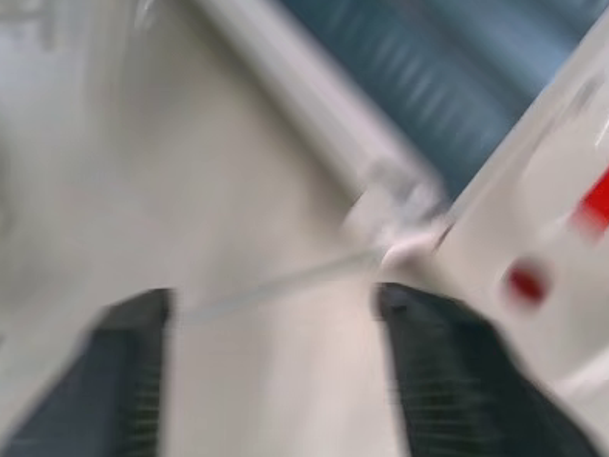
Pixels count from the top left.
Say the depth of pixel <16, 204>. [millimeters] 200 mm from the camera.
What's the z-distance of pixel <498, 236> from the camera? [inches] Somewhere near 8.0 in.
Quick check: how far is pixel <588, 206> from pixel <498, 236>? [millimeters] It comes to 39 mm.
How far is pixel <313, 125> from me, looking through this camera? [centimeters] 25.4 cm from the camera.
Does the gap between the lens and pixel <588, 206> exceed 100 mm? yes
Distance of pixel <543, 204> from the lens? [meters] 0.184 m.
